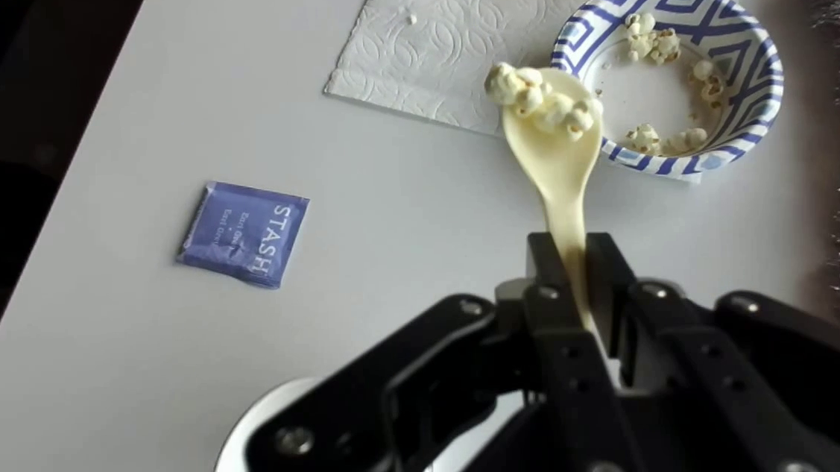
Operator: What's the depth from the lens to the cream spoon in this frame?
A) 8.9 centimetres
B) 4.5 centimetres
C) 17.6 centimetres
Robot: C) 17.6 centimetres
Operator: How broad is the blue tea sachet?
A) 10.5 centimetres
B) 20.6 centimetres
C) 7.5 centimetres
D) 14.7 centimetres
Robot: C) 7.5 centimetres
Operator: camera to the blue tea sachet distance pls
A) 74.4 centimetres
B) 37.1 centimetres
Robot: B) 37.1 centimetres
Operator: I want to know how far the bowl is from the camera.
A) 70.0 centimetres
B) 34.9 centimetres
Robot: B) 34.9 centimetres
